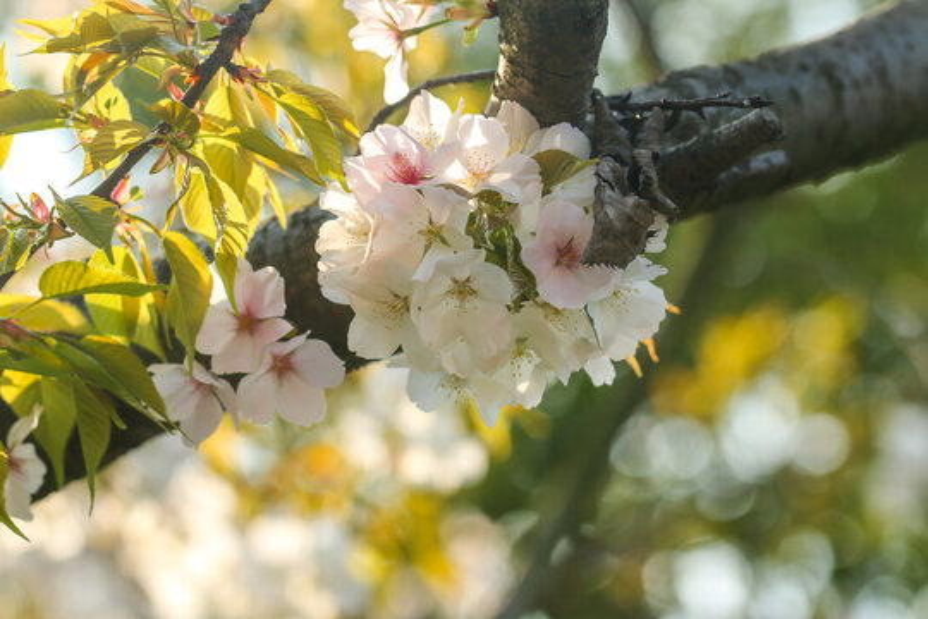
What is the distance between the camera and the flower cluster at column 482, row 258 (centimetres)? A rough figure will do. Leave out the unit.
38
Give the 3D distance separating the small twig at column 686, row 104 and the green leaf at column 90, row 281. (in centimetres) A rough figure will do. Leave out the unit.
20
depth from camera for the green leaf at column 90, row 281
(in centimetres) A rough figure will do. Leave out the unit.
39
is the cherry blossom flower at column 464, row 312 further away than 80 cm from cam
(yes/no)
no
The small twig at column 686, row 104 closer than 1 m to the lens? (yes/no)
yes
